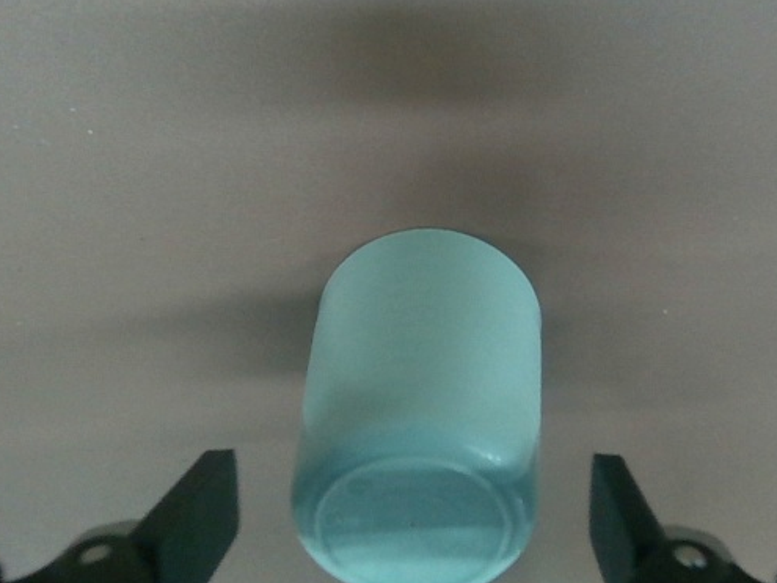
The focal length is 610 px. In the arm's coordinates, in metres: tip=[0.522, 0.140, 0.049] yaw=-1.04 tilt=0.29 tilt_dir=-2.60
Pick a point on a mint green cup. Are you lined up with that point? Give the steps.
Mint green cup: pixel (418, 410)
Spot straight below the gripper: (420, 468)
Offset right in the picture ≈ 0.002 m
Offset up in the picture ≈ 0.036 m
Picture right, in the arm's axes = (cos(yaw), sin(yaw)) = (cos(-1.04), sin(-1.04)) = (0.506, -0.862)
Picture up, in the arm's axes = (-sin(yaw), cos(yaw)) = (0.862, 0.506)
Move = offset right × picture right + offset up × picture up = 0.002 × (0.506, -0.862) + 0.036 × (0.862, 0.506) = (0.032, 0.016) m
New position = tip + move = (0.522, 0.140) + (0.032, 0.016) = (0.554, 0.156) m
Distance to move = √(0.032² + 0.016²) = 0.036 m
Lined up (within 0.02 m)? 0.036 ≥ 0.02, so no
